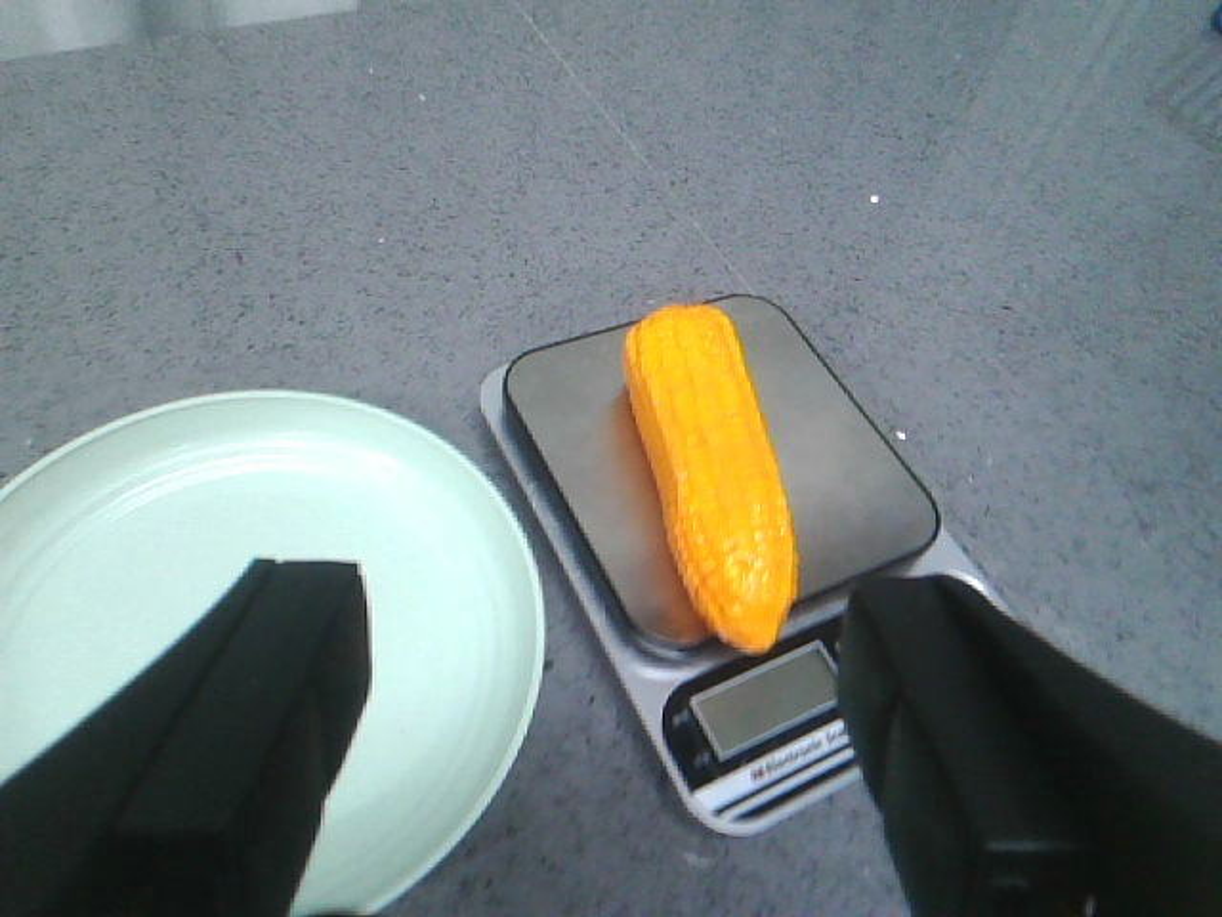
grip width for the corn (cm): 4
